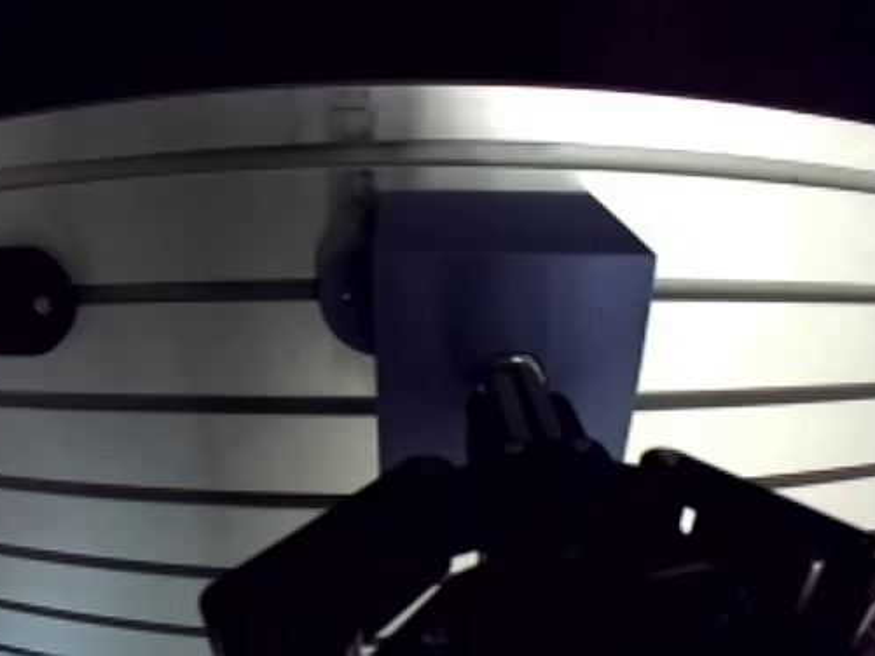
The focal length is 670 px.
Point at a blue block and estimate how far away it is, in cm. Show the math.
Location: (512, 273)
Opposite edges: (374, 329), (645, 329)
Size in the image = 645 - 374 = 271 px
True size ≈ 7.3 cm
Depth = focal length × true size / size in the image = 670 × 7.3 / 271 = 18.0 cm
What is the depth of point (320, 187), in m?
0.23
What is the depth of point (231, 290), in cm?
25.3
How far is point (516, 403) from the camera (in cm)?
15.7
